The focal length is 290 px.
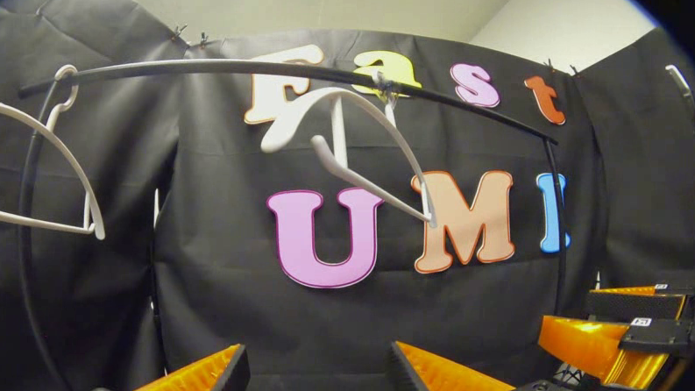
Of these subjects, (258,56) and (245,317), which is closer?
(245,317)

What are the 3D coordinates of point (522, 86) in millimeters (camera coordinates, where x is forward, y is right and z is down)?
(880, 714, -506)

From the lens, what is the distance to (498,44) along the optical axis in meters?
1.514

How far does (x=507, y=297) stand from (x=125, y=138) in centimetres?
112.3

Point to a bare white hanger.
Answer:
[8, 164]

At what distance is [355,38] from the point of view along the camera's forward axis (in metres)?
0.890

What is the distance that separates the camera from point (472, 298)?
26.23 inches

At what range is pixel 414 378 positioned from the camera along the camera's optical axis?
0.094 metres

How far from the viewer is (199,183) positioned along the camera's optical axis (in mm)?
695

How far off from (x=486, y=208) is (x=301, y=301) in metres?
0.578

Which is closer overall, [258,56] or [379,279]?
[379,279]

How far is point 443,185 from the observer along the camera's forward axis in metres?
0.732

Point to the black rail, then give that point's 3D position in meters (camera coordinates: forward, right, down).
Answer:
[174, 69], at (0.207, -0.160, -0.144)

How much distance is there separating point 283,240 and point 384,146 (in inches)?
15.56

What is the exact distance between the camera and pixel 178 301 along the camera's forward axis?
584 millimetres

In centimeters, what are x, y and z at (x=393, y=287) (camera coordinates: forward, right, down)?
(66.9, 12.1, 26.0)

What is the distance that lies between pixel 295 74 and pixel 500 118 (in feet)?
1.136

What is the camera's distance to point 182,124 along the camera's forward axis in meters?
0.726

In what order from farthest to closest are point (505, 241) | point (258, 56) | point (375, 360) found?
point (258, 56) → point (505, 241) → point (375, 360)
